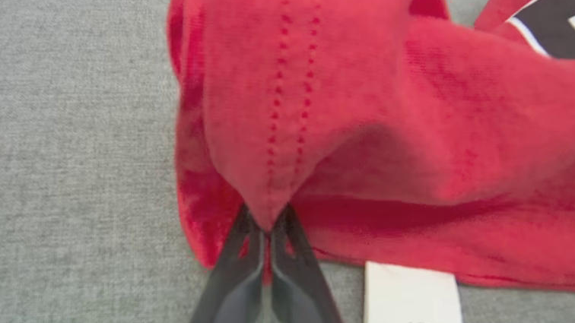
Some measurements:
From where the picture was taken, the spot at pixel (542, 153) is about 93 mm away.
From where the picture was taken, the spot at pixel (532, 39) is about 157 mm away.
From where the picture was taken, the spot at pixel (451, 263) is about 113 mm away.
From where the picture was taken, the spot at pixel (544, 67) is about 93 mm away.
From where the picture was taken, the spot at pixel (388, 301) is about 102 mm away.
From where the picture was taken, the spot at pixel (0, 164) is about 107 mm away.
